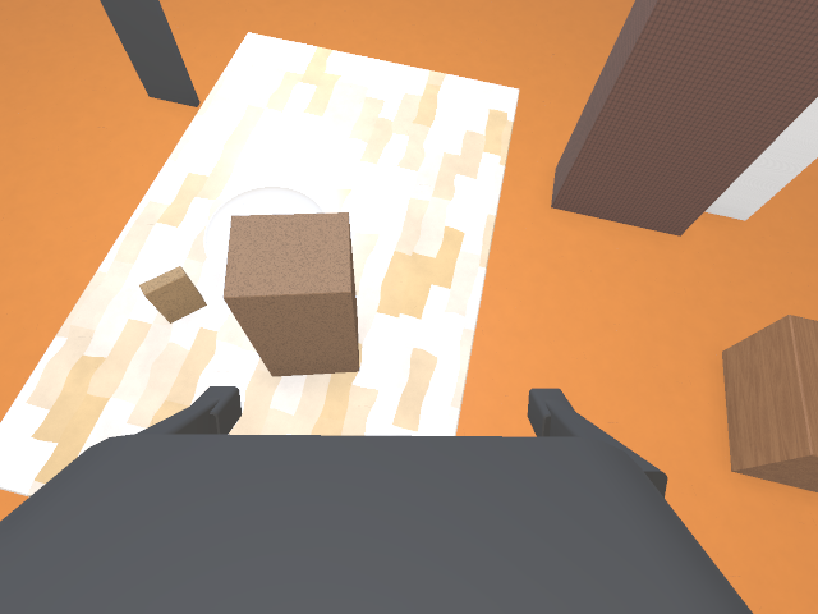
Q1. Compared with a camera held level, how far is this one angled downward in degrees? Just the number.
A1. 63

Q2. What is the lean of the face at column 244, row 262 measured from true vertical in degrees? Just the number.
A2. 90

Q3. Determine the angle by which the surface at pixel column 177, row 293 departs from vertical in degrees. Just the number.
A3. 0

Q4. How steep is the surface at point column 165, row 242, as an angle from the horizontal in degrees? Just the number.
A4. 0

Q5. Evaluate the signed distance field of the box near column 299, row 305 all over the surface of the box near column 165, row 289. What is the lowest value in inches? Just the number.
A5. 3.9

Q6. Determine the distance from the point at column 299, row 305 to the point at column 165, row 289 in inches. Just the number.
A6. 9.9

